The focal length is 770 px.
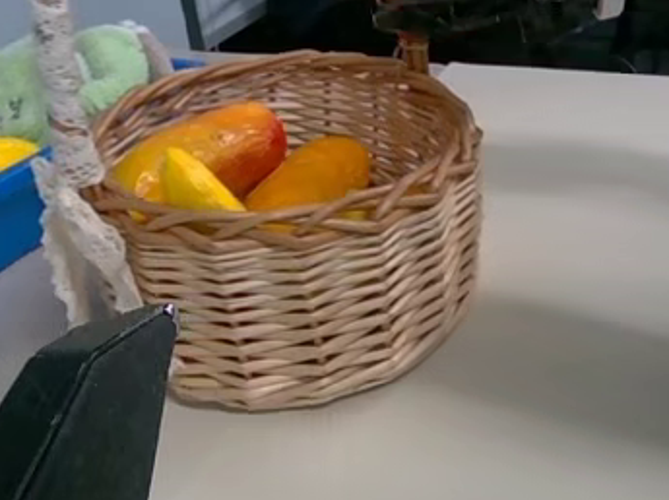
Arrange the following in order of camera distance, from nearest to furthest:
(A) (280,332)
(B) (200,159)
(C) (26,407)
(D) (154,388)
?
(C) (26,407)
(D) (154,388)
(A) (280,332)
(B) (200,159)

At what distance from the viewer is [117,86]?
0.580 meters

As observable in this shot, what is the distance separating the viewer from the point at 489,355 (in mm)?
374

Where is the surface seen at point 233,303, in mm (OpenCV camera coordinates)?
(-42, 23, 325)

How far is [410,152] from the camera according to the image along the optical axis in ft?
1.424

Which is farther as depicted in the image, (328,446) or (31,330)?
(31,330)

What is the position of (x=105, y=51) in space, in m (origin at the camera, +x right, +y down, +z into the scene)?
(-0.174, -0.152, 0.602)

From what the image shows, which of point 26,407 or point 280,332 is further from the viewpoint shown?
point 280,332

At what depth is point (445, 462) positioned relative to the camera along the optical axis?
320 mm

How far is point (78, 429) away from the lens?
2.79 inches

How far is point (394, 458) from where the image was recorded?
1.067 feet

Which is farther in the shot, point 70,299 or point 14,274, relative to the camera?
point 14,274

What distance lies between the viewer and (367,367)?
1.158 feet

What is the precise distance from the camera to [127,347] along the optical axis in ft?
0.280

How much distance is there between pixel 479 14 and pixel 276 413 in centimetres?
20.8

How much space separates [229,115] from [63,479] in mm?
388

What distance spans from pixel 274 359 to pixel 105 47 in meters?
0.368

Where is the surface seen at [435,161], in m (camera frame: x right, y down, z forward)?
(0.044, -0.038, 0.333)

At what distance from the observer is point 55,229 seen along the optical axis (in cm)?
32.7

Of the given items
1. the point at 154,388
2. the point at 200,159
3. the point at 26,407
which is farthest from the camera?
the point at 200,159

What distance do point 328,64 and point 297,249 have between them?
0.190 metres

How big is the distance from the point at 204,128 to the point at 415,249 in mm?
157
